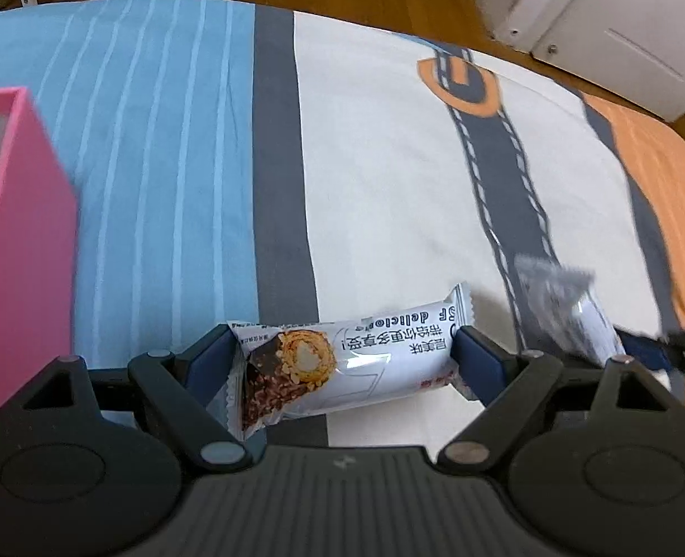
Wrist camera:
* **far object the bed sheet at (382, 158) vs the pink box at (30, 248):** bed sheet
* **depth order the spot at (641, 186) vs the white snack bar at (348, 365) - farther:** spot at (641, 186)
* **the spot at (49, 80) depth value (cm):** 21.5
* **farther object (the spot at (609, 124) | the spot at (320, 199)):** spot at (609, 124)
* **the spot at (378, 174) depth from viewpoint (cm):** 25.6
